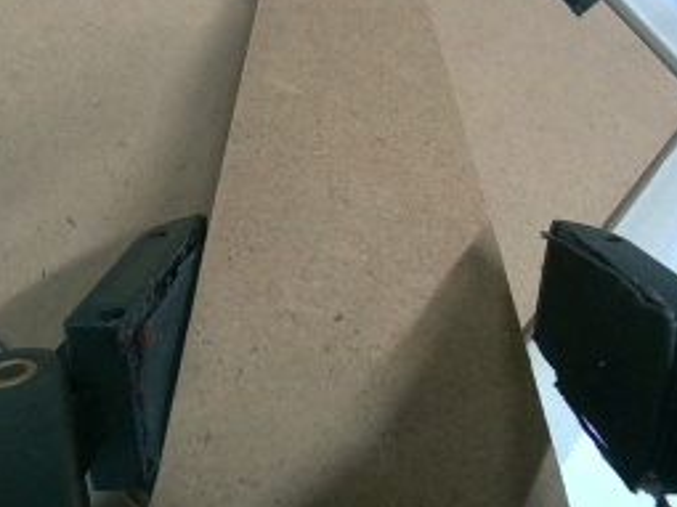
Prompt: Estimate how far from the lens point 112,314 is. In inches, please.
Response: Roughly 2.6 inches from the viewpoint.

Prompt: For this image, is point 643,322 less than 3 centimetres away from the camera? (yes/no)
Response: no

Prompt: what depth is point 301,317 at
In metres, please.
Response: Point 301,317 sits about 0.080 metres away.

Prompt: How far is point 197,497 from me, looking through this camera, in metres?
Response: 0.064 metres.

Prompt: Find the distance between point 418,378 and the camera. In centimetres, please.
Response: 8.0 centimetres from the camera.

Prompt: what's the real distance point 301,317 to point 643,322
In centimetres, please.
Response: My estimate is 4.4 centimetres.

